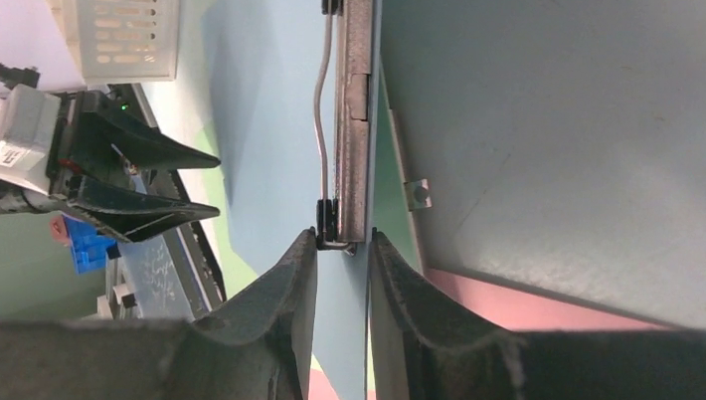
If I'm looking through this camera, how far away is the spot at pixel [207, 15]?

About 36.8 cm from the camera.

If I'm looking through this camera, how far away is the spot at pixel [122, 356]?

About 3.2 cm from the camera.

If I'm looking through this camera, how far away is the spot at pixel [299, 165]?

About 29.1 cm from the camera.

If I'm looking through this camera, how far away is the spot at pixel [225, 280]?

About 45.7 cm from the camera.

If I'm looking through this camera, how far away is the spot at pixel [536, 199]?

About 16.8 cm from the camera.

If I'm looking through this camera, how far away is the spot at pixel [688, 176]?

About 12.8 cm from the camera.

